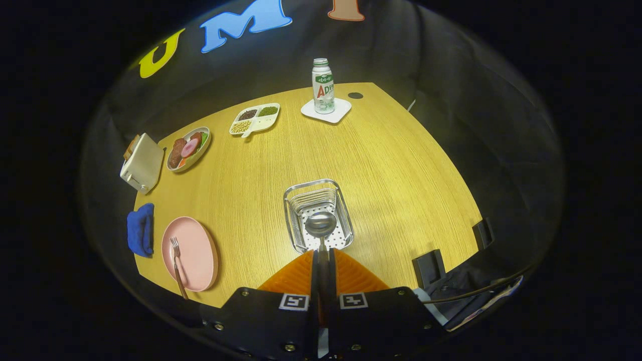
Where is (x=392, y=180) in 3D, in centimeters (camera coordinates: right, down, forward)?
(14.5, -1.5, 33.0)

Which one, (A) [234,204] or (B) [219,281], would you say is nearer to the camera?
(B) [219,281]

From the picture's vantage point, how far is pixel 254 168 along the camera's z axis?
37.1 centimetres

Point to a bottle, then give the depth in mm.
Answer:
(323,85), 359 mm

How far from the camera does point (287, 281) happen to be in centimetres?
8.8

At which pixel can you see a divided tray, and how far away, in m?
[255,120], 0.464 m

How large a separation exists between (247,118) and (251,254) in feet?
1.60

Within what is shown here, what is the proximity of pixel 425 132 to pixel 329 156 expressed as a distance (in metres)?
0.33

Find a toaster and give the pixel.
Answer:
(142, 163)

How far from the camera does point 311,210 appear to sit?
0.971 feet

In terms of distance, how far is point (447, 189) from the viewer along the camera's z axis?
30.9 centimetres

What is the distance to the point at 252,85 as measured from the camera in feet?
1.69

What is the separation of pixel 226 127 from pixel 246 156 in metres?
0.25

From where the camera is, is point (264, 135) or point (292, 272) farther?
point (264, 135)

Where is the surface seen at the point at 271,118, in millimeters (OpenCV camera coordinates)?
(-168, -248, 458)

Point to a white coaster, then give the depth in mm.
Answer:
(341, 110), 464 mm

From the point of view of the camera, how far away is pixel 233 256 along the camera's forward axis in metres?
0.25

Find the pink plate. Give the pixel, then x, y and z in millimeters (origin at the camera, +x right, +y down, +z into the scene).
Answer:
(198,250), at (-276, 160, 253)

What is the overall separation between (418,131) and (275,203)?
0.47 metres

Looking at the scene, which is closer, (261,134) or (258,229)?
(258,229)

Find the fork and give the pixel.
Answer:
(176, 263)

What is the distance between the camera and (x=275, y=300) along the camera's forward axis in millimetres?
61

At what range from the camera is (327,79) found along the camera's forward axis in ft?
1.13
